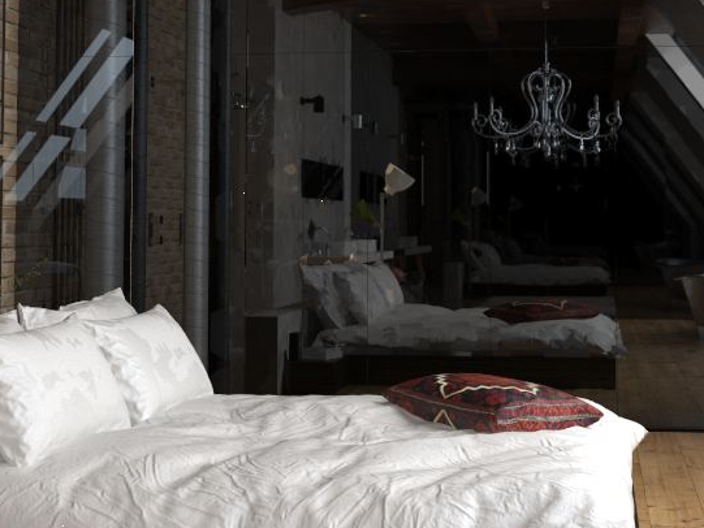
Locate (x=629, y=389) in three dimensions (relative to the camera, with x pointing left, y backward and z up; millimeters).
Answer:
(-1442, -5969, -655)

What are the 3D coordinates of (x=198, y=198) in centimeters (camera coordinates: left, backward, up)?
(80, -617, 35)

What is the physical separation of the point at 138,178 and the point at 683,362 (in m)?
3.11

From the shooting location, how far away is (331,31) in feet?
20.4

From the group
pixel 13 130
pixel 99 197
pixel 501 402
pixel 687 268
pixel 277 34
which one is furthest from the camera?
pixel 277 34

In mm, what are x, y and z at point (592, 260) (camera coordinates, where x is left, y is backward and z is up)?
(-1261, -5982, 14)

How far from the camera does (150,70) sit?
254 inches

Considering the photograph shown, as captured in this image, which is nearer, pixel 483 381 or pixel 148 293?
pixel 483 381

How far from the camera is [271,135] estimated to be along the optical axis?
632 centimetres

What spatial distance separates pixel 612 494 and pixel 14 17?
2.82 metres

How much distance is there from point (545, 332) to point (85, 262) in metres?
2.39

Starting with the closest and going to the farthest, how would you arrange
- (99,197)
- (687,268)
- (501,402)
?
(501,402), (99,197), (687,268)

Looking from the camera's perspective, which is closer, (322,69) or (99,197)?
(99,197)

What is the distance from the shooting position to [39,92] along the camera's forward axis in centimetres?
464

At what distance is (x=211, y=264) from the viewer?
6.42 m

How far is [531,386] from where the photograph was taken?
3892mm

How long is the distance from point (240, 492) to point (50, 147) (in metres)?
2.12

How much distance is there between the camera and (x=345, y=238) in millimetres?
6256

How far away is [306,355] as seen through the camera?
249 inches

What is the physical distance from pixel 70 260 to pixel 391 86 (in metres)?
2.07

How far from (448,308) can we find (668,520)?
221cm

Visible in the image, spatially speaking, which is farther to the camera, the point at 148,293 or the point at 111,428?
the point at 148,293

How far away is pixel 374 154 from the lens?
6.21 m
